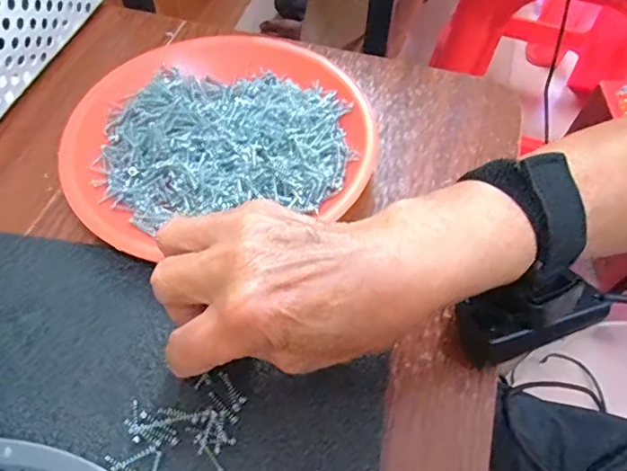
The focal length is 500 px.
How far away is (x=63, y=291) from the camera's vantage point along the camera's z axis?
28.0cm

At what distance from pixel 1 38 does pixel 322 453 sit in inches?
12.96

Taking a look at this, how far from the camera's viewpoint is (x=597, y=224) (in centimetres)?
24.0

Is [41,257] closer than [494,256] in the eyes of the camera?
No

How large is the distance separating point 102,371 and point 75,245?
0.275 feet

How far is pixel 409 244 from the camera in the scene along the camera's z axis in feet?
0.69

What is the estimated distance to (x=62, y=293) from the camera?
279mm

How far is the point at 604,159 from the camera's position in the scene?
0.763 ft

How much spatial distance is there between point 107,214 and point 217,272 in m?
0.13

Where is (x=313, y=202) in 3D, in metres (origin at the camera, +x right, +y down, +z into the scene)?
(0.000, -0.019, 0.299)

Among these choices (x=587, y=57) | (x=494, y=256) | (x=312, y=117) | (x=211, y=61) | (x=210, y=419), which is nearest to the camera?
(x=494, y=256)

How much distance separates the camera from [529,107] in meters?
1.04

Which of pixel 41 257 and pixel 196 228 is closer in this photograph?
pixel 196 228

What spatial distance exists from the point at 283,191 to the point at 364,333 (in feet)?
0.43

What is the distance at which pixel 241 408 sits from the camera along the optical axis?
0.24 meters

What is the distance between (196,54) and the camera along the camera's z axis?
1.228 ft

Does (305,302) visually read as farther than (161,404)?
No

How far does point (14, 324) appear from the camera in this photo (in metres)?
0.27

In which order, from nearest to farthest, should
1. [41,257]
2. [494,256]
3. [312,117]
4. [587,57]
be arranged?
[494,256], [41,257], [312,117], [587,57]

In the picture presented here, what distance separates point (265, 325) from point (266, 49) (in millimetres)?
252

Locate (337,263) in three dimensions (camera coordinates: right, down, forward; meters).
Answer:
(0.009, 0.011, 0.201)

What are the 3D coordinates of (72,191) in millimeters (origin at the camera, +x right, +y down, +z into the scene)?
(-143, -26, 299)

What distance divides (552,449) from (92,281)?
1.110ft
